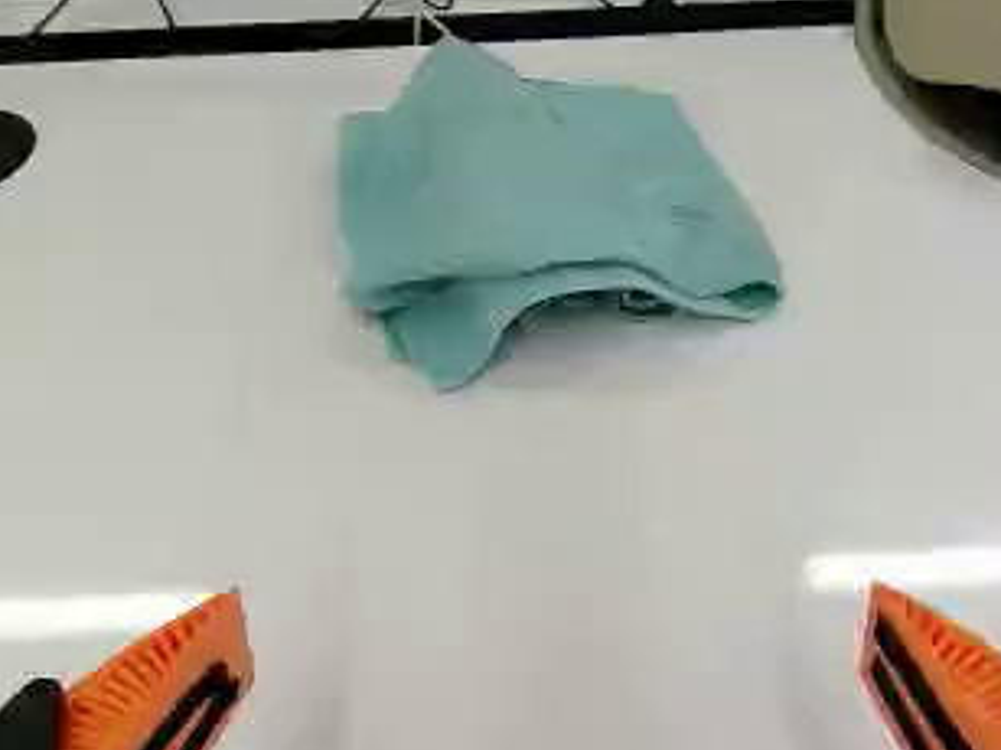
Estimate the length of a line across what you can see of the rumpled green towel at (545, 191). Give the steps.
Physical size ≈ 20.0 cm
Edges: (341, 239), (712, 153)
Apparent size = √((712 - 341)² + (239 - 153)²) = 381 px
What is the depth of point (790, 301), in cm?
36.8
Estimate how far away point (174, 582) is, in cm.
28.1
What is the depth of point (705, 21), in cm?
52.7
